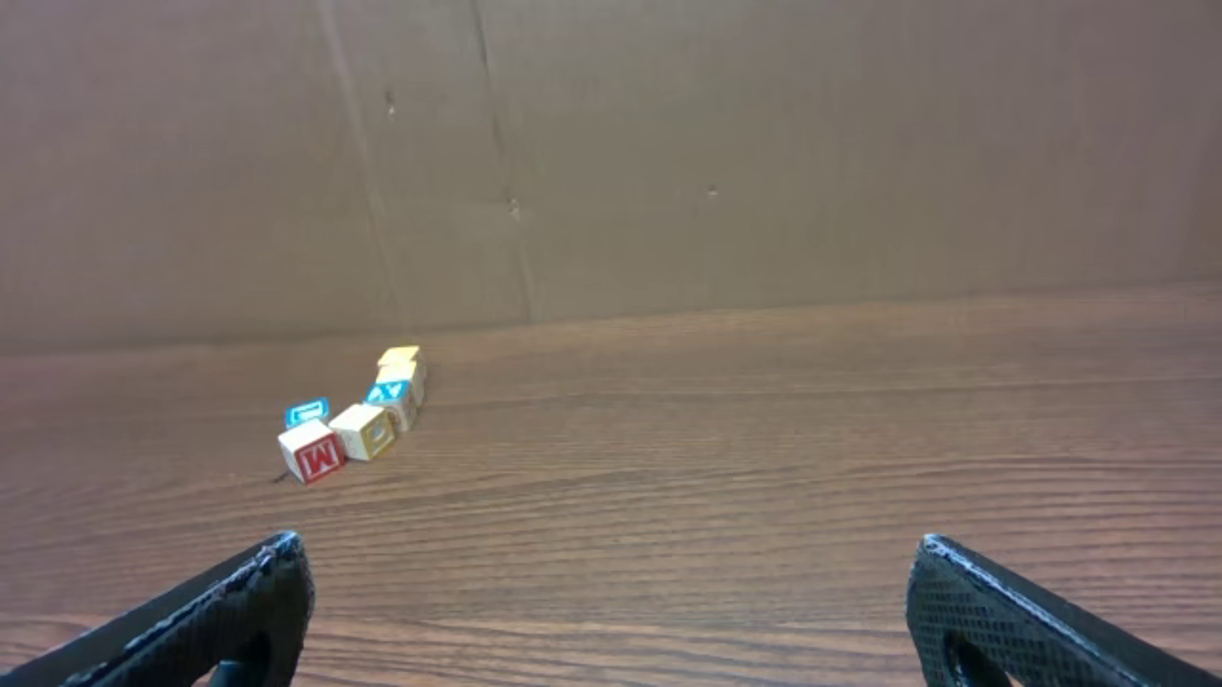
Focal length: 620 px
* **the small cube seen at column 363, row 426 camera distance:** 44.7 cm
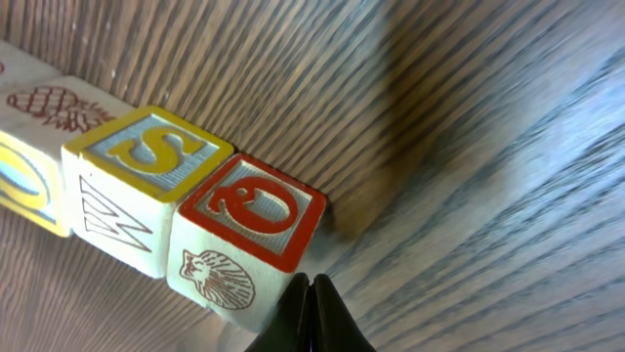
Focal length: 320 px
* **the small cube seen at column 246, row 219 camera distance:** 7.8 cm
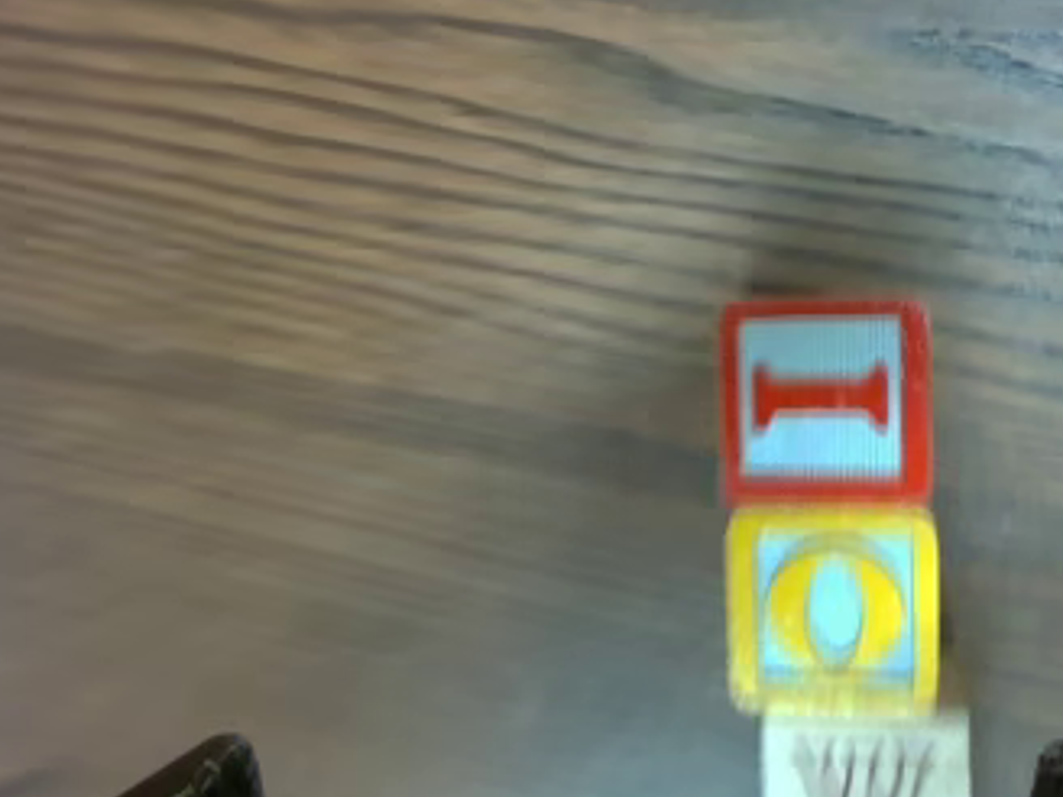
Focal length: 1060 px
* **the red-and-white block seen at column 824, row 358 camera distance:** 15.1 cm
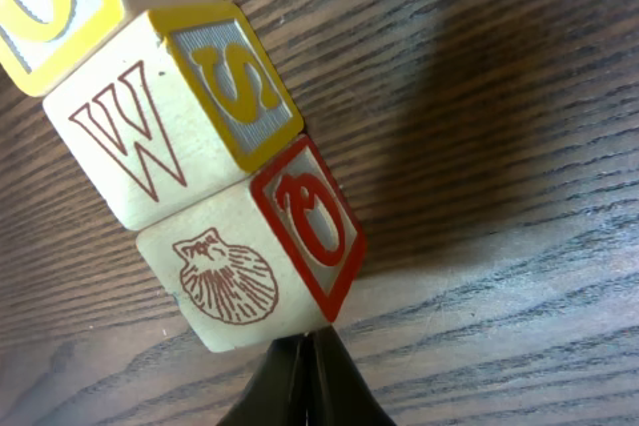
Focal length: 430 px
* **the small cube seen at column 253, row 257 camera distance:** 7.7 cm
